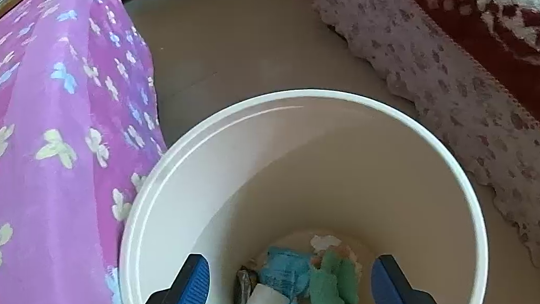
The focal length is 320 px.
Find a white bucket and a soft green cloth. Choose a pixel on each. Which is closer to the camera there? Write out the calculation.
White bucket: at (277, 164), depth: about 33.8 cm
Soft green cloth: at (333, 282), depth: about 38.8 cm
Comparison: 33.8 < 38.8
Closer to the camera: white bucket
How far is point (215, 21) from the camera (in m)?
1.044
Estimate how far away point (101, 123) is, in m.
0.290
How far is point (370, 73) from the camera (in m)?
0.784
